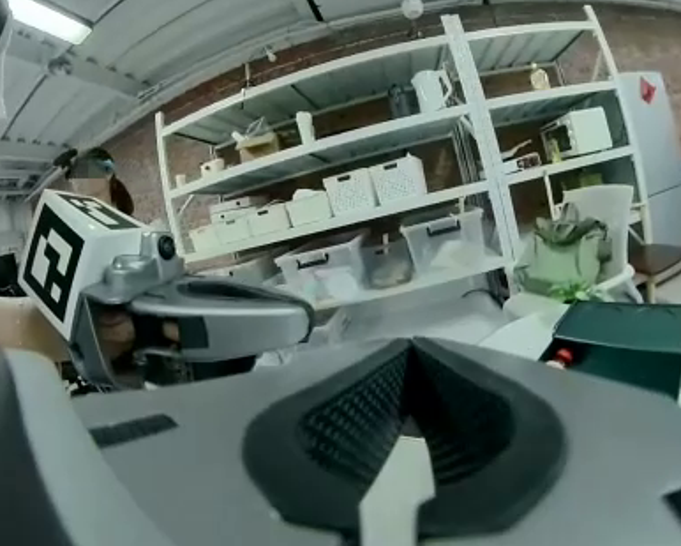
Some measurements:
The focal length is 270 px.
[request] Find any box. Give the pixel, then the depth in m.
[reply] x=627, y=343, 0.28 m
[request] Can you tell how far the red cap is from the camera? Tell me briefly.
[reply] The estimated depth of the red cap from the camera is 0.39 m.
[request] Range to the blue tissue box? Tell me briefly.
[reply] I can't answer that: there isn't a blue tissue box in the photo.
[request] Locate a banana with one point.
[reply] I can't tell, because I don't see any banana.
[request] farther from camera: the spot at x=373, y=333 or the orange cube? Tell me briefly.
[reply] I don't see an orange cube.
